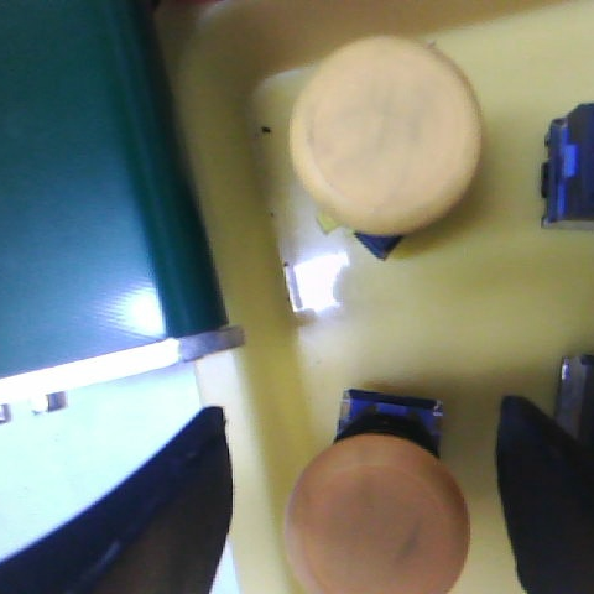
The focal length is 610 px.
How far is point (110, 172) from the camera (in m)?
0.129
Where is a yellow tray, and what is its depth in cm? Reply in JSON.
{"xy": [469, 316], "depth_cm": 19.4}
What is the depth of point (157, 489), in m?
0.083
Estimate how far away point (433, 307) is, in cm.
19.4
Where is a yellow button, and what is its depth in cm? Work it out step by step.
Position in the image: (384, 126)
Endpoints: (385, 37), (385, 234)
Size in the image = 234 − 37 = 197 px
True size ≈ 3.8 cm
Distance = focal length × true size ÷ size in the image = 610 × 3.8 ÷ 197 = 11.8 cm
